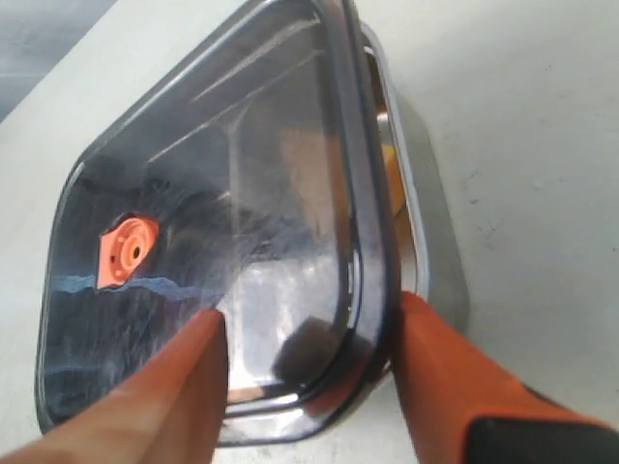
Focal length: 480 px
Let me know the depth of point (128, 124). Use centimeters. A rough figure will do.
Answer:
24
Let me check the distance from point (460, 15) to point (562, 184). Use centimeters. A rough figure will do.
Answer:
10
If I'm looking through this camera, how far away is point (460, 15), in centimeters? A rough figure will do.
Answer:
23
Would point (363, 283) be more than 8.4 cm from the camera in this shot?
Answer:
yes
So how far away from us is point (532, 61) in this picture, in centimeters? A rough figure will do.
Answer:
20
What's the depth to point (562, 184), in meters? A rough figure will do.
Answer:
0.18
